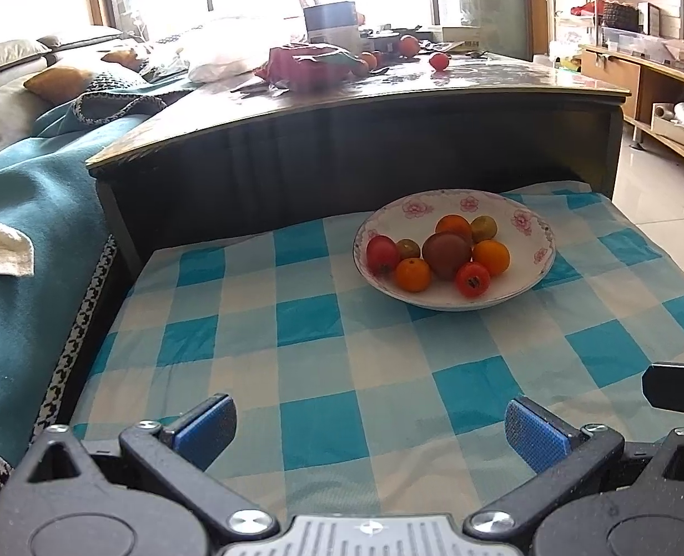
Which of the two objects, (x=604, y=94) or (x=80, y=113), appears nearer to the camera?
(x=604, y=94)

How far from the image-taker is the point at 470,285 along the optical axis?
1.006 ft

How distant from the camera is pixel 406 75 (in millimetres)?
467

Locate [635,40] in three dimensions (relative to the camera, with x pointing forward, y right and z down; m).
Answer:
(1.072, 1.078, -0.926)

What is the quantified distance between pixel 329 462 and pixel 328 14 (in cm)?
66.6

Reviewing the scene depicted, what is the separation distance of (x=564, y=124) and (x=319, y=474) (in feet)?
1.427

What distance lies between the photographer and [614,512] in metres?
0.050

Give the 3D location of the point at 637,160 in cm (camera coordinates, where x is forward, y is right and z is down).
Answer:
(120.0, 108.1, -45.6)

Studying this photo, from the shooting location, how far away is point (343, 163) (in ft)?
1.358

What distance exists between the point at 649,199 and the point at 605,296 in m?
1.001

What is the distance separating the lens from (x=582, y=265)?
336 millimetres

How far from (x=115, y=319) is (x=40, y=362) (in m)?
0.141

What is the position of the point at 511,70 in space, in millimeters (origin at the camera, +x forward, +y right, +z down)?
(473, 221, -283)

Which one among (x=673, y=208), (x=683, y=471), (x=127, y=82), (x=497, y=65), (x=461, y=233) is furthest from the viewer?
(x=127, y=82)

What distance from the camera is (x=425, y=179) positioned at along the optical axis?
17.08 inches

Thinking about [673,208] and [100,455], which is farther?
[673,208]

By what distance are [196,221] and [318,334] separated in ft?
0.700

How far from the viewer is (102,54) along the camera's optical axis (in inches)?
55.59

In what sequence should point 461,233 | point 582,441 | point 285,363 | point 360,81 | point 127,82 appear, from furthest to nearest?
point 127,82, point 360,81, point 461,233, point 285,363, point 582,441

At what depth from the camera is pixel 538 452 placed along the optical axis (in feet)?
0.328

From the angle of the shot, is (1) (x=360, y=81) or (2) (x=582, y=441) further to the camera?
(1) (x=360, y=81)

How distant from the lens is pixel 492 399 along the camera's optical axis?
250mm

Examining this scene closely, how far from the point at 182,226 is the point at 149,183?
2.56 inches
